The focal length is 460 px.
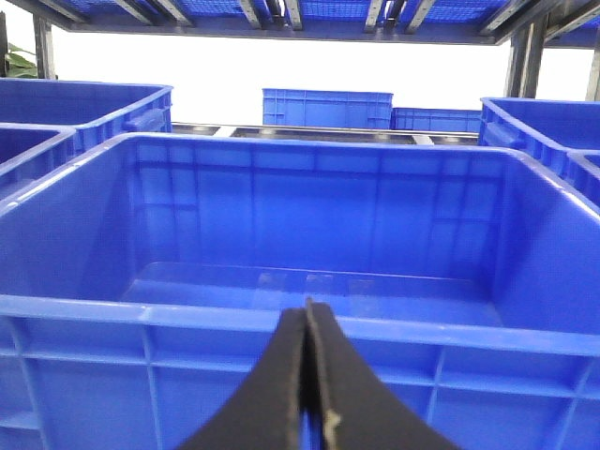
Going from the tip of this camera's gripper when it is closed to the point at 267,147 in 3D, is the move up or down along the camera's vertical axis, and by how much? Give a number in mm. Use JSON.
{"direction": "up", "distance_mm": 104}

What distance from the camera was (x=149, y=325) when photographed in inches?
8.54

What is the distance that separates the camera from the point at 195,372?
0.741 feet

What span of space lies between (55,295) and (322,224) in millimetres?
275

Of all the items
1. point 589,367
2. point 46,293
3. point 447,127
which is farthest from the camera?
point 447,127

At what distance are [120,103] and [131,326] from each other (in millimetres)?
700

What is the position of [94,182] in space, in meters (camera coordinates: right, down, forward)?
(-0.188, -0.030, 0.431)

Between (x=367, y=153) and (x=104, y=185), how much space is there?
26.8 cm

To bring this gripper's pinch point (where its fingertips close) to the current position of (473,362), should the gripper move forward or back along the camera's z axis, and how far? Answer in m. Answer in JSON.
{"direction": "forward", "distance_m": 0.097}

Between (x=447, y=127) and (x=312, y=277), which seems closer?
(x=312, y=277)

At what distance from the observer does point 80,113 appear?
838 mm

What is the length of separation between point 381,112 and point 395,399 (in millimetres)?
1506

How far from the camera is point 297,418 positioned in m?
0.069

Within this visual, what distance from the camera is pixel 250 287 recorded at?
20.53 inches

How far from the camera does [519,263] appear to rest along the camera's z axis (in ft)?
1.459

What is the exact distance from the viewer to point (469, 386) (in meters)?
0.217

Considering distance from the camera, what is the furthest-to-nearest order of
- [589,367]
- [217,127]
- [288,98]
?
[288,98]
[217,127]
[589,367]

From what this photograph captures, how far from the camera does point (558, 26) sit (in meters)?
1.813

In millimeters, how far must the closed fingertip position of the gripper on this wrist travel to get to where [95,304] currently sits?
146

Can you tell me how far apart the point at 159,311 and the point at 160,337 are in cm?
1.3

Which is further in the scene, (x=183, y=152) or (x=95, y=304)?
(x=183, y=152)

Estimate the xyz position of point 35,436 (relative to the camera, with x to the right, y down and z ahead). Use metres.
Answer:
(-0.140, 0.118, 0.248)

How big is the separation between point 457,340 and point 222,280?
0.363m

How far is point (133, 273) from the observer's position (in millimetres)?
525

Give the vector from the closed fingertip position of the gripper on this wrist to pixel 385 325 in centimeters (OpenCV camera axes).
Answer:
(3.8, 1.9, 9.7)

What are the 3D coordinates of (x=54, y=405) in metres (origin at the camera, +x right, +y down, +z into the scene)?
(-0.125, 0.098, 0.240)

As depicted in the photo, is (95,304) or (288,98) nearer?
(95,304)
